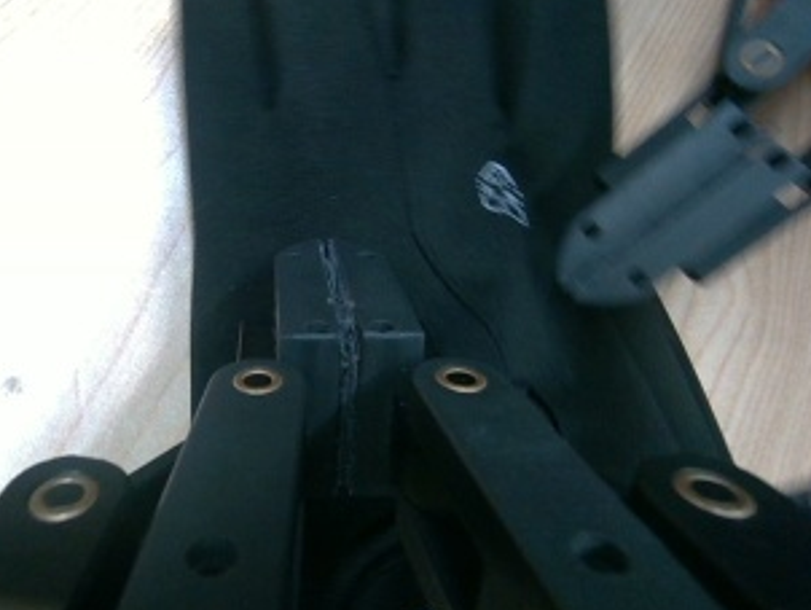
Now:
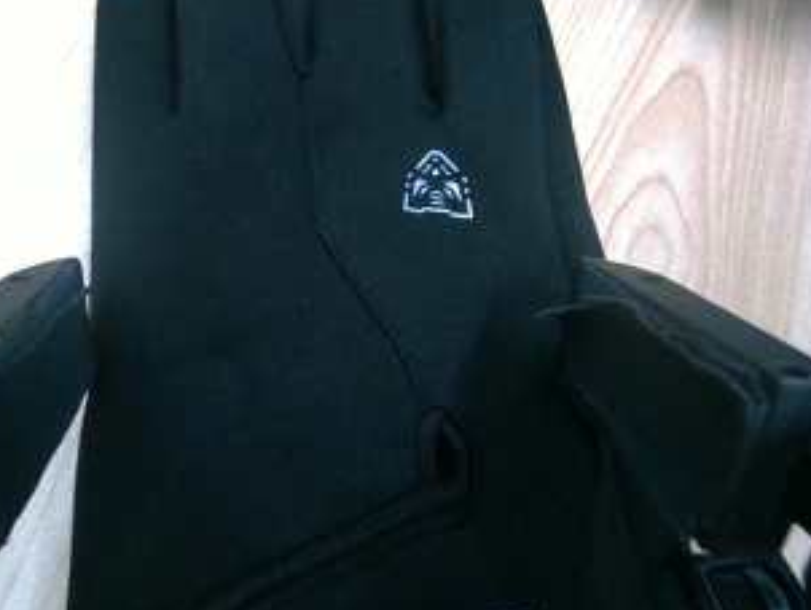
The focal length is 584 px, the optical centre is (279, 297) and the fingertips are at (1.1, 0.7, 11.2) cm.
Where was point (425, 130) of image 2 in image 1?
[498, 141]
